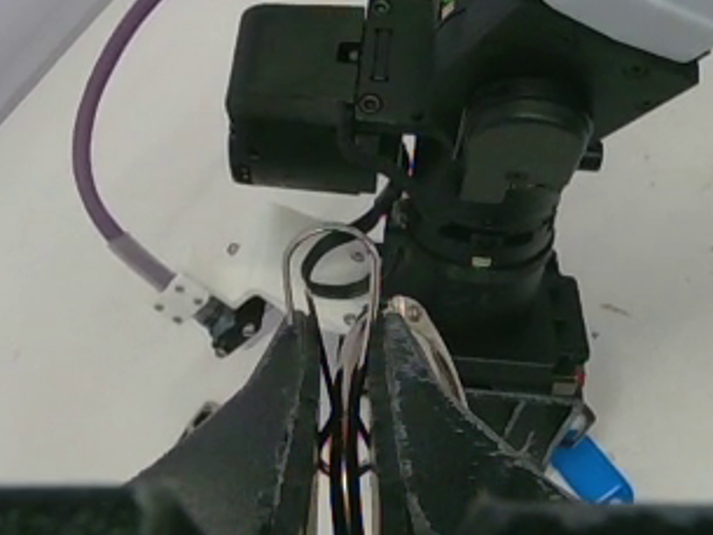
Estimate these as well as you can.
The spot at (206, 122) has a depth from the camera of 620 millimetres.
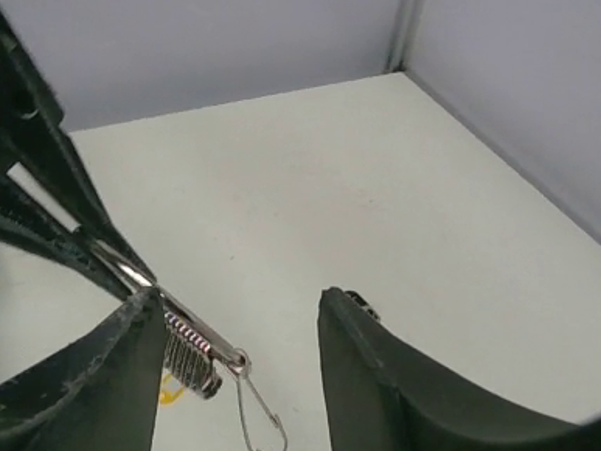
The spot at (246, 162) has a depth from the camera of 795 millimetres.
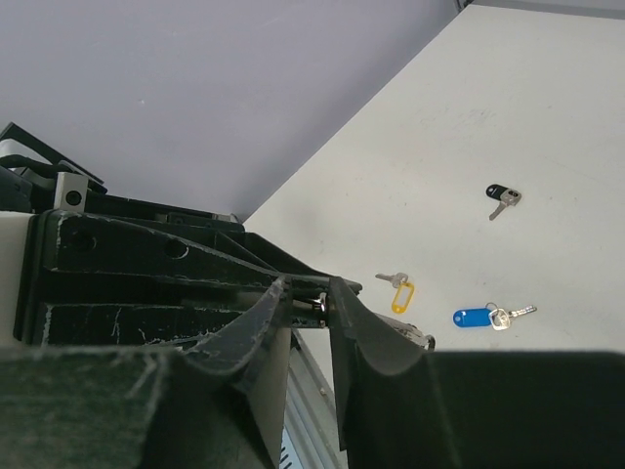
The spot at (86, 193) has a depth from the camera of 162 millimetres.
